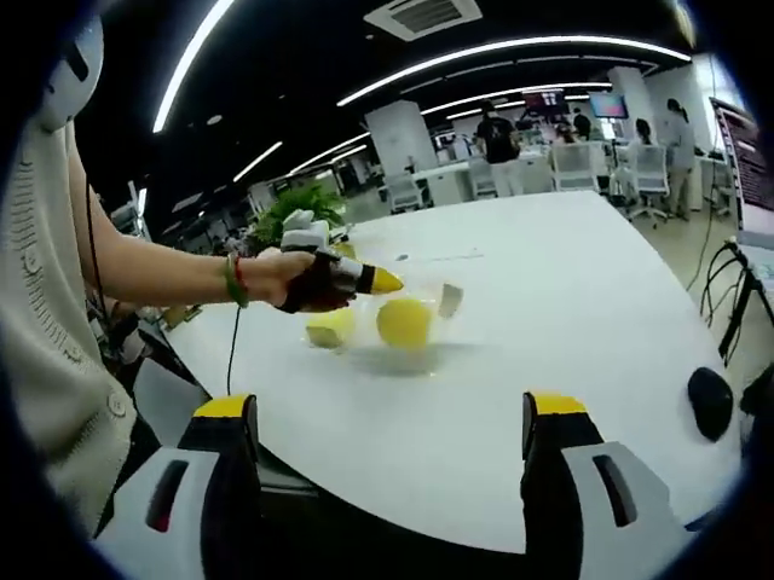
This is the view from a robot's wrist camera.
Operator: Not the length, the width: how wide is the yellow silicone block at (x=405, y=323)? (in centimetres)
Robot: around 7.6 cm
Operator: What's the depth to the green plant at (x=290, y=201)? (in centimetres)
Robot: around 91.0 cm
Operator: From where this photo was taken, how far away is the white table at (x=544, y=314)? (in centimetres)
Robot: around 35.2 cm
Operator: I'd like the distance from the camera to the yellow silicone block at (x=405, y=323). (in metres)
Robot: around 0.354 m
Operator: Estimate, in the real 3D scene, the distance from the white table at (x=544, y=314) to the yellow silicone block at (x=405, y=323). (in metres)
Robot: around 0.225 m
